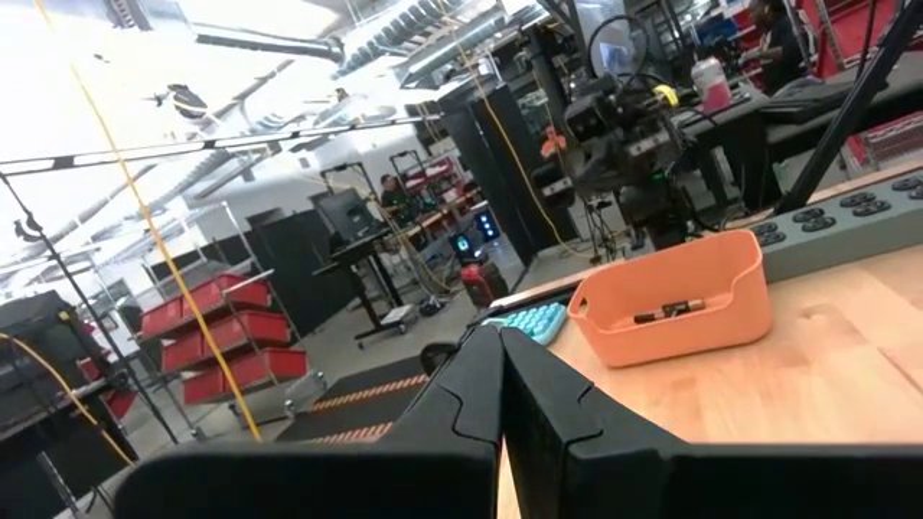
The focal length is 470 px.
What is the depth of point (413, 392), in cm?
294.6
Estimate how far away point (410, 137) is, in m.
5.166
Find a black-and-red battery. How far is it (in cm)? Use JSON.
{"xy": [485, 283], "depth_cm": 352.4}
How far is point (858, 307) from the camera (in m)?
0.423
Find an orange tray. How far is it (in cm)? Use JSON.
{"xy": [710, 268], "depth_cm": 55.9}
